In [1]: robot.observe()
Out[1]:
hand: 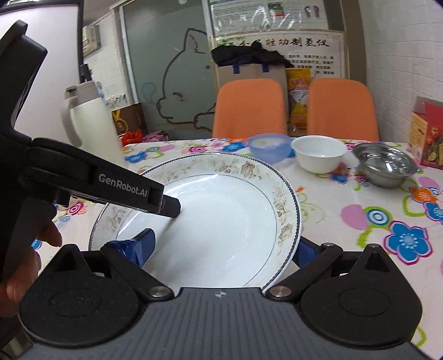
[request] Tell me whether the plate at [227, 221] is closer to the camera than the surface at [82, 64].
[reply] Yes
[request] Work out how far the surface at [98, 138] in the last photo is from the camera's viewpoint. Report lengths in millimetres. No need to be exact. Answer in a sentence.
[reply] The camera is separated from the surface at [98, 138] in the last photo by 427 millimetres.
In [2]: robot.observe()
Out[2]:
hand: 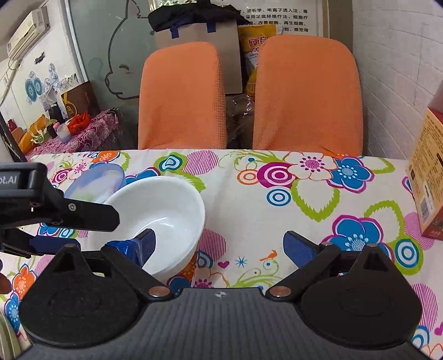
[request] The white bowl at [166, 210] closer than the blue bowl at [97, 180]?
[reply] Yes
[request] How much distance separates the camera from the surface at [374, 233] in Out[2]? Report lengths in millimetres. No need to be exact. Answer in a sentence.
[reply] The distance from the camera to the surface at [374, 233] in Out[2] is 174 millimetres.
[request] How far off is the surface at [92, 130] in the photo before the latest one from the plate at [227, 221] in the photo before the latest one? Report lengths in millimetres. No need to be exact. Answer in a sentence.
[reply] Measured in 3D, the distance from the plate at [227, 221] in the photo before the latest one to the surface at [92, 130] in the photo before the latest one is 423 millimetres.
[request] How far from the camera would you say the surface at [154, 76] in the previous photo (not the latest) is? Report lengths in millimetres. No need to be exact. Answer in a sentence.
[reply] The surface at [154, 76] in the previous photo (not the latest) sits 1541 millimetres from the camera.
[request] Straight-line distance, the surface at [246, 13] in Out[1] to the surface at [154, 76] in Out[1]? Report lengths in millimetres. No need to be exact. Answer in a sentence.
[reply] The distance from the surface at [246, 13] in Out[1] to the surface at [154, 76] in Out[1] is 907 millimetres.
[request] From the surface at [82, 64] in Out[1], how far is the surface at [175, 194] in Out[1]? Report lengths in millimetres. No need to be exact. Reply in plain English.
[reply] Straight-line distance, the surface at [82, 64] in Out[1] to the surface at [175, 194] in Out[1]: 776 millimetres.
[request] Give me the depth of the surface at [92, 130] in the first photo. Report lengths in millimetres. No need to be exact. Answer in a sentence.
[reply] From the lens, the surface at [92, 130] in the first photo is about 406 millimetres away.
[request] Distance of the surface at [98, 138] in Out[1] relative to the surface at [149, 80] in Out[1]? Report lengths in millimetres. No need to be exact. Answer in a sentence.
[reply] The distance of the surface at [149, 80] in Out[1] from the surface at [98, 138] in Out[1] is about 1425 millimetres.
